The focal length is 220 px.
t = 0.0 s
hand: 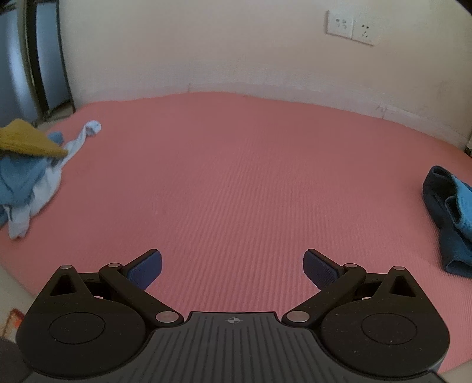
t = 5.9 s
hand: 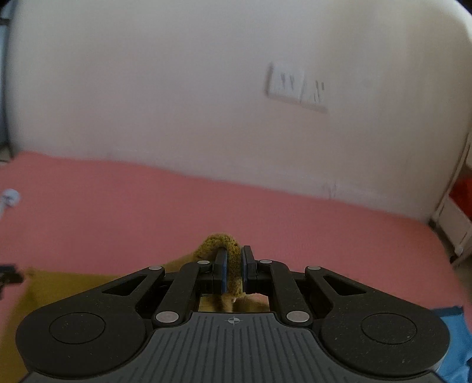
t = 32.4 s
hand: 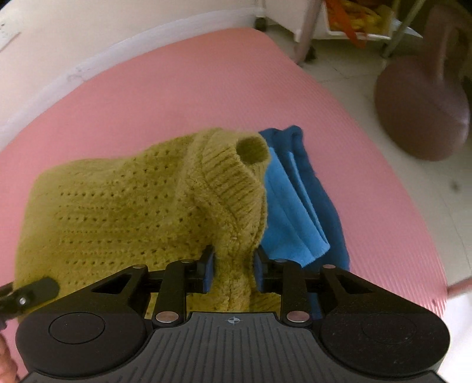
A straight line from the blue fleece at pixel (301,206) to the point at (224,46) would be 0.425 meters long.
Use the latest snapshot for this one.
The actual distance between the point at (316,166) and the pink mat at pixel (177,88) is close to 0.274 meters.
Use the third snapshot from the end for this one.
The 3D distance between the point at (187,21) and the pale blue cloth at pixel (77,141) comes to 0.570 meters.
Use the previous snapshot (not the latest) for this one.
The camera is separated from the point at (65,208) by 0.475 meters.
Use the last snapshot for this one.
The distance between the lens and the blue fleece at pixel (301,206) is 0.190 meters.
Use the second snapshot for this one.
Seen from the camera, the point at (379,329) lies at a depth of 0.046 meters.
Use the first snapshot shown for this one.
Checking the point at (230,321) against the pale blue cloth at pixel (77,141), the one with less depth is the point at (230,321).
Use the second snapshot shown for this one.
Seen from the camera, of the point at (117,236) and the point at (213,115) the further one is the point at (213,115).
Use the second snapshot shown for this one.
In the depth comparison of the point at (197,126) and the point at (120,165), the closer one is the point at (197,126).
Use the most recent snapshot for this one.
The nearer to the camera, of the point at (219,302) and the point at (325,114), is the point at (219,302).
